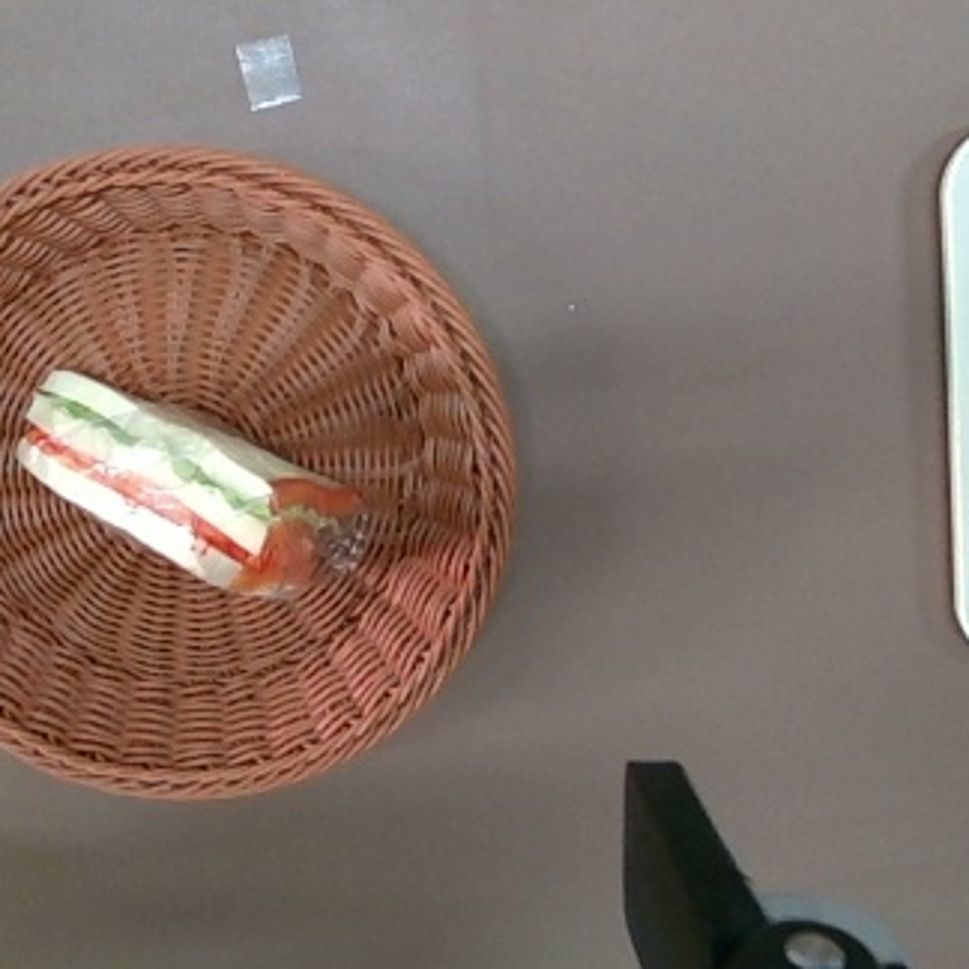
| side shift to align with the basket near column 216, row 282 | left: 5.2 centimetres |
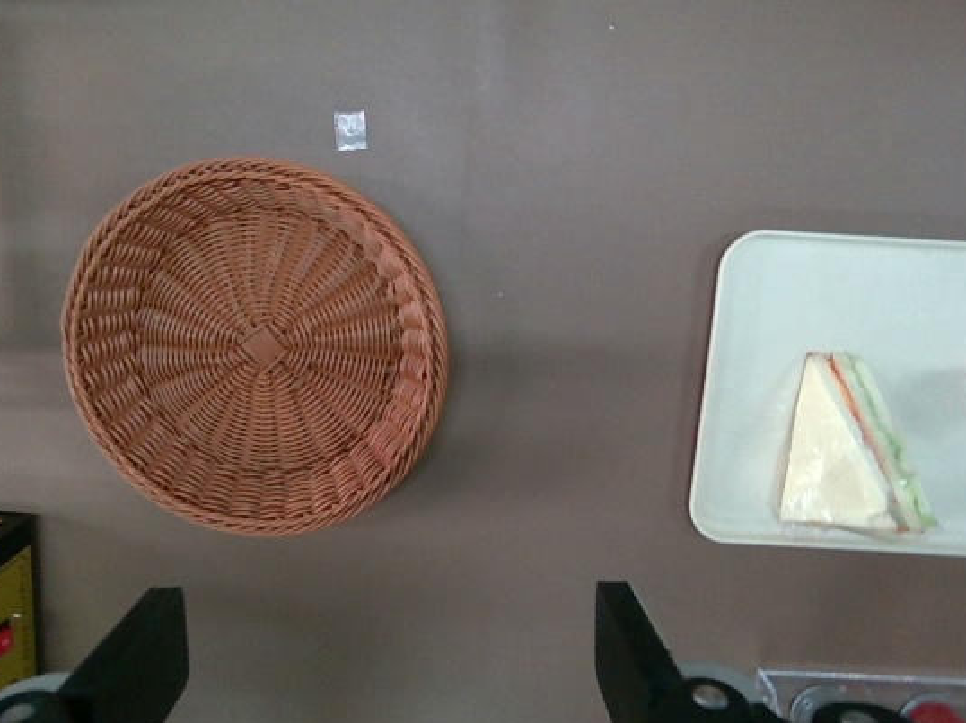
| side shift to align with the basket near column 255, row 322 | left: 13.4 centimetres |
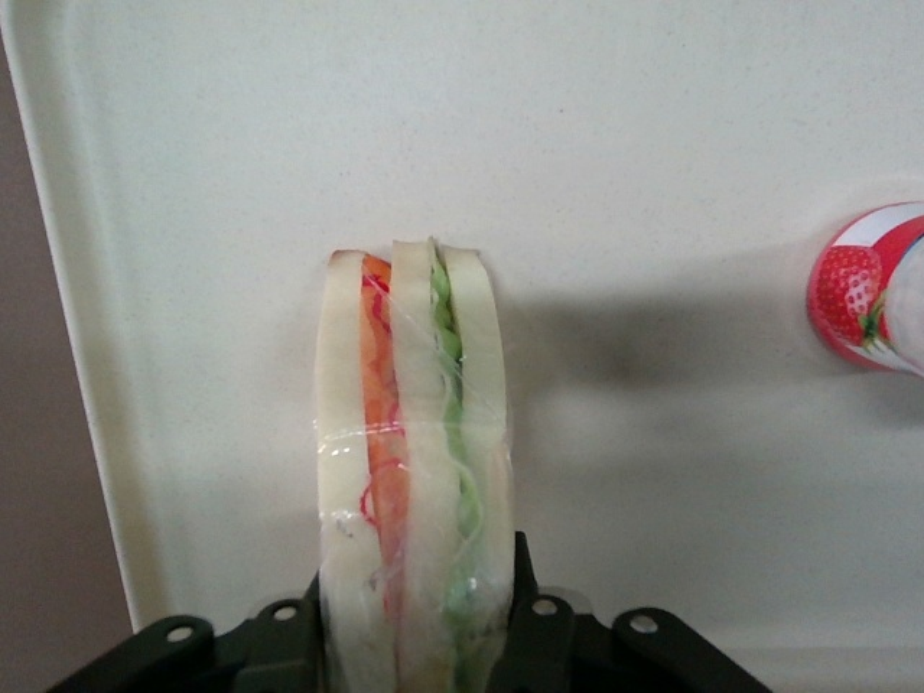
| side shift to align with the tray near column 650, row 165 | right: 6.7 centimetres |
